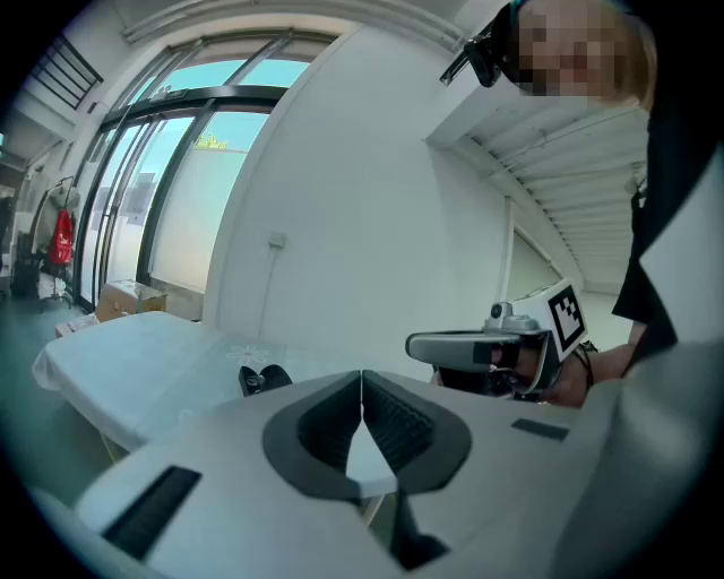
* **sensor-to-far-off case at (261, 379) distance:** 0.413 metres
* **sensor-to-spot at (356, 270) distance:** 1.042 metres
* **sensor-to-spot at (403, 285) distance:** 1.128 metres
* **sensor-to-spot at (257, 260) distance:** 0.893 metres
